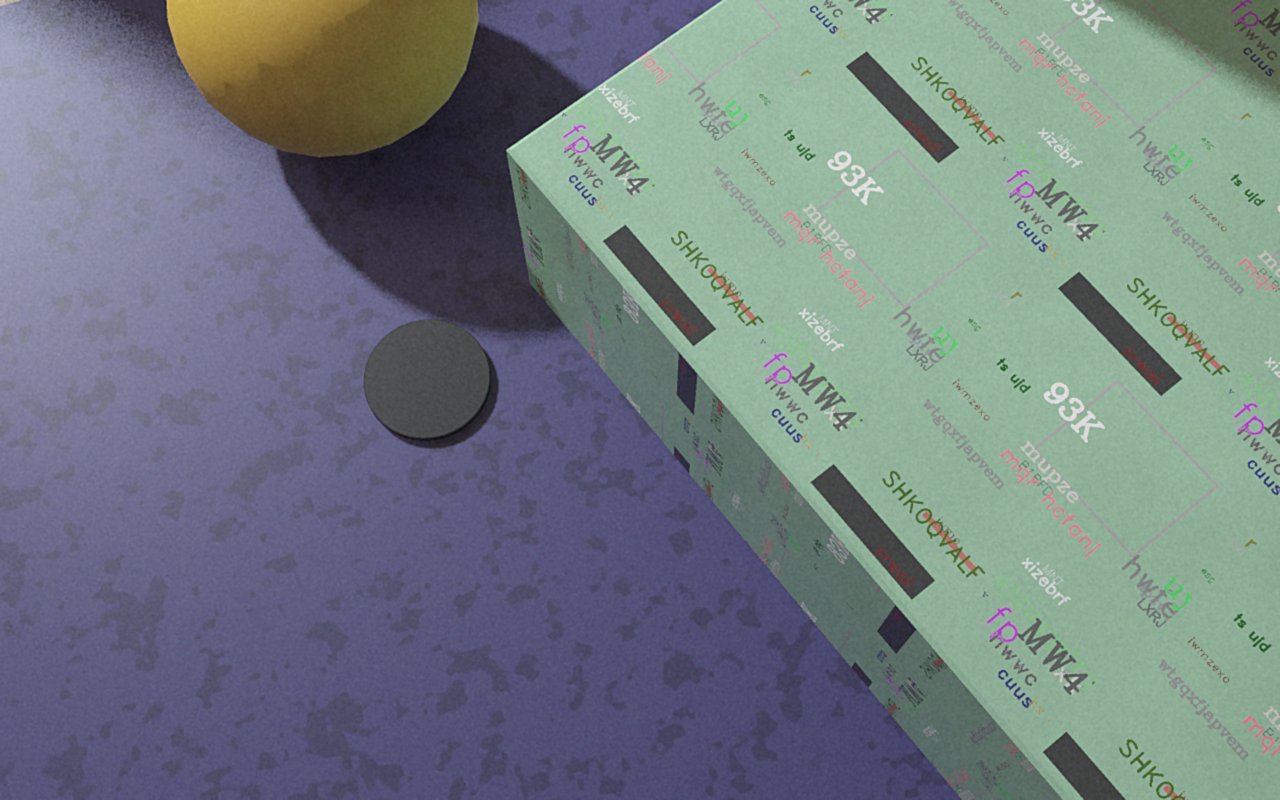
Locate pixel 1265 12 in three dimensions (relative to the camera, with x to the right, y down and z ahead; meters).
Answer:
(0.109, -0.067, 0.275)

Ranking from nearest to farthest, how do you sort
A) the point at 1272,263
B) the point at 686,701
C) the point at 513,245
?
the point at 1272,263 < the point at 686,701 < the point at 513,245

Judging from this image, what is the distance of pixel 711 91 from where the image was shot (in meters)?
0.27

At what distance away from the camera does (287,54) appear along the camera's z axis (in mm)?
287

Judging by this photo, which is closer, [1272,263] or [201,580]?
[1272,263]

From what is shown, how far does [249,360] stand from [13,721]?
0.08 m

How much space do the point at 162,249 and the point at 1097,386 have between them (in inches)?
7.40

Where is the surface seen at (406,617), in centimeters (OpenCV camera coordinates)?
(-4.4, 4.1, 30.0)

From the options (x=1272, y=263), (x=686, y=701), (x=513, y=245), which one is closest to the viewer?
(x=1272, y=263)

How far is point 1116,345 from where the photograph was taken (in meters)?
0.26

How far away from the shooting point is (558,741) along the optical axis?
11.49 inches

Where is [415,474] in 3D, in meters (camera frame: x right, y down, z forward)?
(-0.044, 0.015, 0.309)

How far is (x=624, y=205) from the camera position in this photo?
263mm

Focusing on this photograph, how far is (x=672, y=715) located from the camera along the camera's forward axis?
0.29 m

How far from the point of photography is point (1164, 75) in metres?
0.27

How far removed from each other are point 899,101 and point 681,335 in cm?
5.7

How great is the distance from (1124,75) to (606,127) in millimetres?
89

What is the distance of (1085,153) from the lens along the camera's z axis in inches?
10.48

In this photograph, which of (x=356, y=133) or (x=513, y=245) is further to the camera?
(x=513, y=245)

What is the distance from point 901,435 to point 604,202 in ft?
0.20

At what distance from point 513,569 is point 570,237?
0.07 metres

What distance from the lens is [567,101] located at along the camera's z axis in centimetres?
33.6
